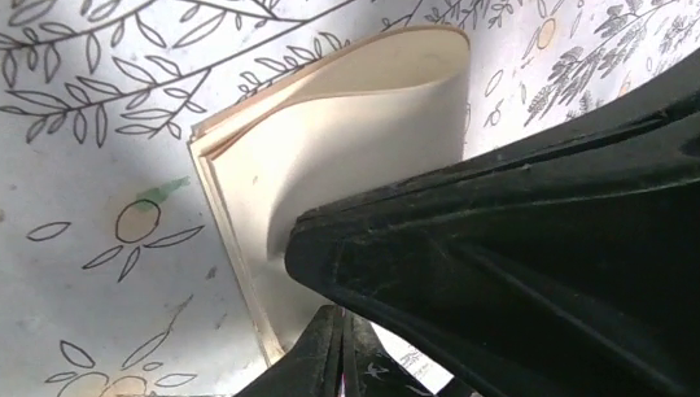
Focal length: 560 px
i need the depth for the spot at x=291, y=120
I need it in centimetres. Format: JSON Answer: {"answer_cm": 10.9}
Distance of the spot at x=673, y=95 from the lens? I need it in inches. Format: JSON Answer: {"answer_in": 4.0}
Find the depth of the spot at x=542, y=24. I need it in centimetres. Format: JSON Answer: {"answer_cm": 16.5}
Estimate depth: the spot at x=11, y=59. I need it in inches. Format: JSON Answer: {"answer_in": 2.8}
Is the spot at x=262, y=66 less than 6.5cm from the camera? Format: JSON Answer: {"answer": false}
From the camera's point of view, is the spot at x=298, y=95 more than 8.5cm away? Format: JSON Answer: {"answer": true}
